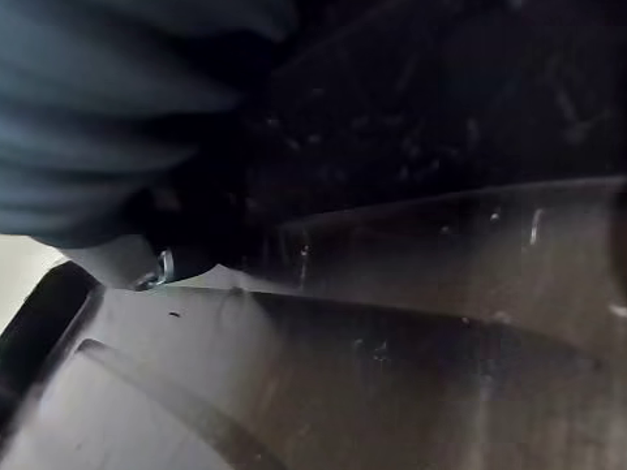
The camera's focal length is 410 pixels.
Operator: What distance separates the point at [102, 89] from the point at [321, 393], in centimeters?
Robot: 6.1
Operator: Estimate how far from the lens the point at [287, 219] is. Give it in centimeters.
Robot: 10.0
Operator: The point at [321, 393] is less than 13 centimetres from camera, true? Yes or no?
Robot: yes
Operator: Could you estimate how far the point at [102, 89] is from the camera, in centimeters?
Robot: 6.6
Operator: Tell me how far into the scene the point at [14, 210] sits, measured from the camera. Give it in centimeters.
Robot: 8.1
